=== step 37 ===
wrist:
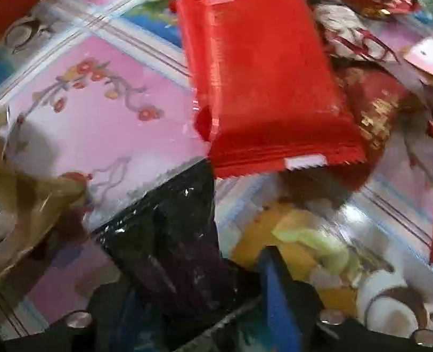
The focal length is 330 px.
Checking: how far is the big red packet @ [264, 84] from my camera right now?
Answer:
The range from the camera to the big red packet @ [264, 84] is 13.0 cm.
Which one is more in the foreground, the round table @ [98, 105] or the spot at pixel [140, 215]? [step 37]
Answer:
Of the round table @ [98, 105] and the spot at pixel [140, 215], the camera is closer to the spot at pixel [140, 215].
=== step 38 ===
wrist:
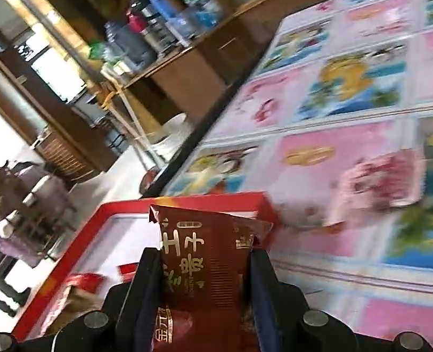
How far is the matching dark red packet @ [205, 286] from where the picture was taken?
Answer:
The z-distance from the camera to the matching dark red packet @ [205, 286] is 10.9 cm.
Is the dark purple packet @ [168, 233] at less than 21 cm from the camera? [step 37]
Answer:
yes
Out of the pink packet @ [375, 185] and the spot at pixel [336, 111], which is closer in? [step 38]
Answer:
Between the pink packet @ [375, 185] and the spot at pixel [336, 111], the lens is nearest to the pink packet @ [375, 185].
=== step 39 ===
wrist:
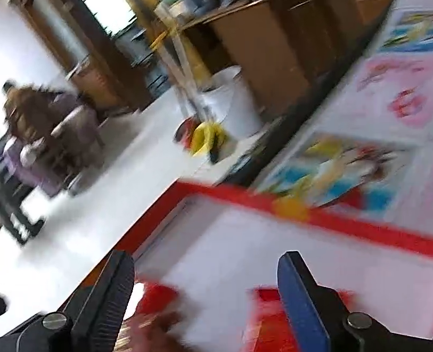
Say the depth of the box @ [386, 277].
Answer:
In this image, the depth of the box @ [386, 277] is roughly 17.6 cm.
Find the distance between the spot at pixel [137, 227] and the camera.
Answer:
In camera coordinates, the spot at pixel [137, 227] has a depth of 30.2 cm.
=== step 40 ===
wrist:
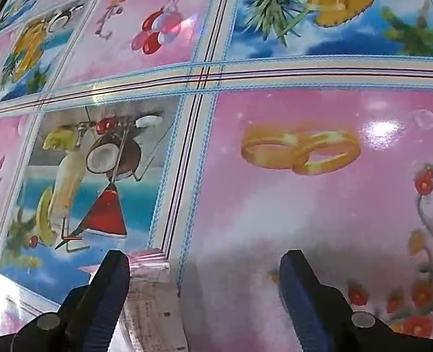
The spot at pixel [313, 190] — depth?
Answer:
The estimated depth of the spot at pixel [313, 190] from the camera is 13.4 cm.
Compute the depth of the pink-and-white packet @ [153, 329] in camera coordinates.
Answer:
Looking through the camera, the pink-and-white packet @ [153, 329] is about 11.9 cm away.
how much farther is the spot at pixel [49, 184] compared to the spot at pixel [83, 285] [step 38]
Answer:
The front-to-back separation from the spot at pixel [83, 285] back to the spot at pixel [49, 184] is 271.5 cm.
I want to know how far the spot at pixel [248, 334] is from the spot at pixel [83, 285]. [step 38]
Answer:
The direct distance between the spot at pixel [248, 334] and the spot at pixel [83, 285] works out to 25.9 cm.
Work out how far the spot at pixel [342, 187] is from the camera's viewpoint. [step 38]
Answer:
The spot at pixel [342, 187] lies at roughly 20.9 cm from the camera.
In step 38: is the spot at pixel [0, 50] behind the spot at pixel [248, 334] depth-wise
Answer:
yes
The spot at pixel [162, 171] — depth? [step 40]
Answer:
The estimated depth of the spot at pixel [162, 171] from the camera is 16.6 cm.
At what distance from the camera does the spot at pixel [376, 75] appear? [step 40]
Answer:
Along the camera's viewing axis, the spot at pixel [376, 75] is 14.2 cm out.
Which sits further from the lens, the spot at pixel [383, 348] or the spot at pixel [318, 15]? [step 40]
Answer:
Comparing the spot at pixel [383, 348] and the spot at pixel [318, 15], the more distant object is the spot at pixel [318, 15].
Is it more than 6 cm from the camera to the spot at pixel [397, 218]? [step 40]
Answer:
yes
